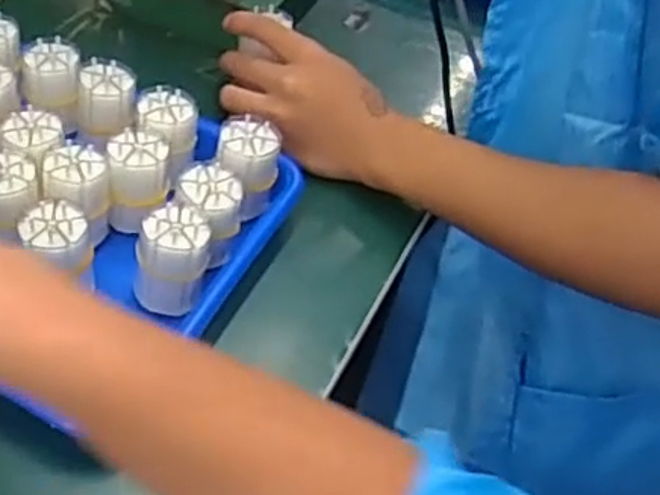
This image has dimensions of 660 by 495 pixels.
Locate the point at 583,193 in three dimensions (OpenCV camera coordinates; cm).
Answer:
(13.3, -3.0, 50.1)

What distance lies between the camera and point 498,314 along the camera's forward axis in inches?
26.48

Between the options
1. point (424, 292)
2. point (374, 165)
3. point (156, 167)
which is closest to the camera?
point (156, 167)

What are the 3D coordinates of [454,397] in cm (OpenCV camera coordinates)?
(9.1, 11.6, 69.0)

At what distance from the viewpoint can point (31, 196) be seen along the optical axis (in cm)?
46.1

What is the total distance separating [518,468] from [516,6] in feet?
1.07

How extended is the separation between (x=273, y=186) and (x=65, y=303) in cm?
27.1

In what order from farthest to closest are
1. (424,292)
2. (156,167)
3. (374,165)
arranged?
1. (424,292)
2. (374,165)
3. (156,167)

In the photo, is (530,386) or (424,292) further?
(424,292)

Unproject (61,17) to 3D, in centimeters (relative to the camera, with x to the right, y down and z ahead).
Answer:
(-22.5, -19.3, 68.1)

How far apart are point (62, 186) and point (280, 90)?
0.18 metres

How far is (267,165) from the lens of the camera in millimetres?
536

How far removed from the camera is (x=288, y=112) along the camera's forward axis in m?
0.58

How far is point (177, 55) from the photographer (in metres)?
0.70

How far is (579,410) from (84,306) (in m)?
0.43

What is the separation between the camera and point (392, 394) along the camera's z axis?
2.300 ft

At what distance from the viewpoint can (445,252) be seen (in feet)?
2.23

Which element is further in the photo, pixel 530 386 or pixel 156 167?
pixel 530 386

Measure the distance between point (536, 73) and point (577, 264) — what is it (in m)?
0.19

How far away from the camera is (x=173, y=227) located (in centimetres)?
45.5

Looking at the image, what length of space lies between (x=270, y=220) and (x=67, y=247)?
0.14 m

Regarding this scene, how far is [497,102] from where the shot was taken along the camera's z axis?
2.137 ft
